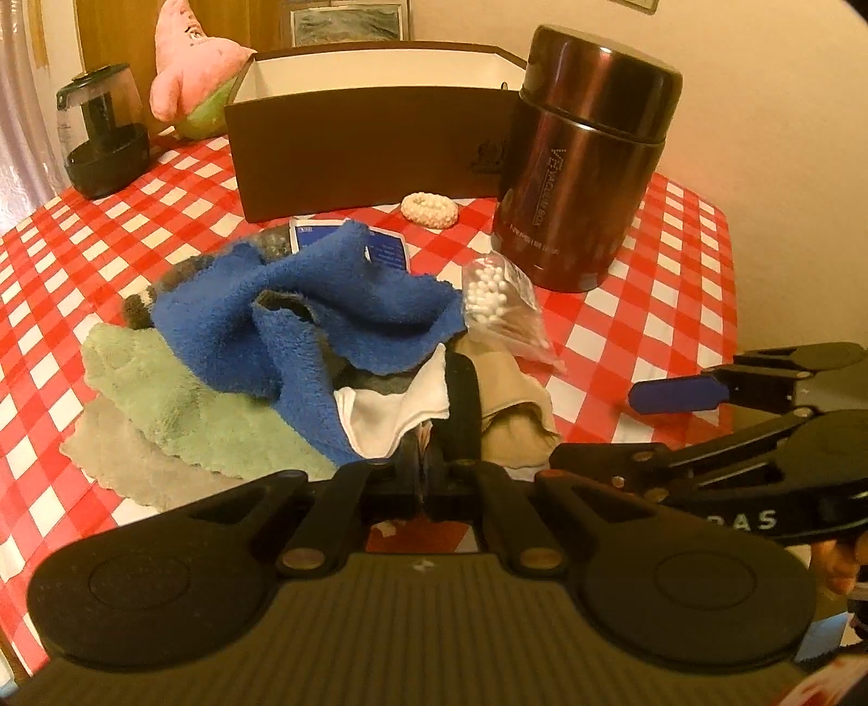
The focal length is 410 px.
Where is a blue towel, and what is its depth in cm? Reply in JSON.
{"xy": [381, 317], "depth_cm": 22.8}
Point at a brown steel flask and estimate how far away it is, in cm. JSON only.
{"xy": [595, 108], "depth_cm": 19.8}
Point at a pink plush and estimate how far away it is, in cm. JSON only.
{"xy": [194, 62], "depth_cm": 36.7}
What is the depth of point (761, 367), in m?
0.14
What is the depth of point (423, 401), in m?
0.16
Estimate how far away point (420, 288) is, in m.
0.24
